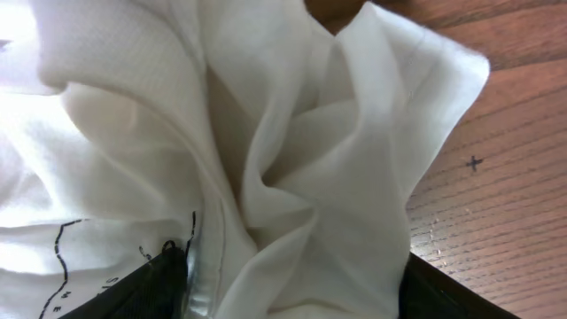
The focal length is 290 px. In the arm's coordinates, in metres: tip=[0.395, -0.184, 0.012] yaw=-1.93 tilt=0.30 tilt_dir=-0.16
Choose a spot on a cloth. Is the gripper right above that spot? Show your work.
Cloth: pixel (211, 111)
Where the gripper would land: (283, 261)
Error right in the image ≈ -0.025 m
Error up in the image ≈ 0.049 m
Image right, in the arm's axes = (cos(yaw), sin(yaw)) = (cos(-1.93), sin(-1.93)) = (-0.352, -0.936)
Image up, in the arm's axes = (-sin(yaw), cos(yaw)) = (0.936, -0.352)
Move = error right · image right + error up · image up = -0.025 · (-0.352, -0.936) + 0.049 · (0.936, -0.352) = (0.055, 0.006) m
Goal = tip + move = (0.395, -0.184) + (0.055, 0.006) = (0.450, -0.178) m
Length of the move = √(0.055² + 0.006²) = 0.055 m
Lined up (within 0.02 m)? 0.055 ≥ 0.02, so no
